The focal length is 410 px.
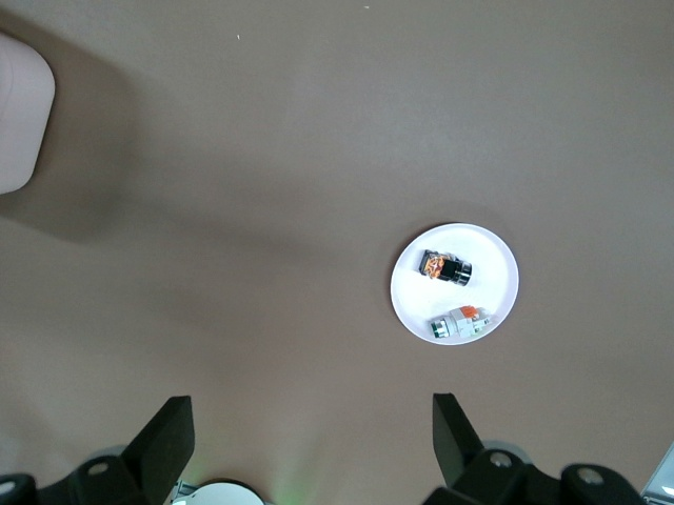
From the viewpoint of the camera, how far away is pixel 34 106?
1.627 ft

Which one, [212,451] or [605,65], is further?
[212,451]

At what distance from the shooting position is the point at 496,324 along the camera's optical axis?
1.976 ft

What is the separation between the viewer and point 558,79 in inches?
20.98

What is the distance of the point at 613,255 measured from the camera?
23.33 inches

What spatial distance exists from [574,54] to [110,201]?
0.660m

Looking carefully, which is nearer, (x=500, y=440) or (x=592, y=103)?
(x=592, y=103)

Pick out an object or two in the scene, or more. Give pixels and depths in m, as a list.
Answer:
- orange switch (468, 314): 0.594 m

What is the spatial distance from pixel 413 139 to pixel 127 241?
432 millimetres

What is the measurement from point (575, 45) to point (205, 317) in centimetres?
63.4

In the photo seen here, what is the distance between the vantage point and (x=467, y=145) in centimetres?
55.5

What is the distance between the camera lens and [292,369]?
0.640 metres

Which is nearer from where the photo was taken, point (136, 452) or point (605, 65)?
point (136, 452)

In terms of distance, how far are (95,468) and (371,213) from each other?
501mm

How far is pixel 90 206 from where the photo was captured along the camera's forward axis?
0.576 meters

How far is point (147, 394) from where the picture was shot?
652mm

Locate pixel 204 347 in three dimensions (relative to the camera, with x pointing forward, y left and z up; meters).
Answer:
(0.631, 0.209, -0.145)

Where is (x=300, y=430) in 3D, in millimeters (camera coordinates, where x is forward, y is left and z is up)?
(669, 64, -291)
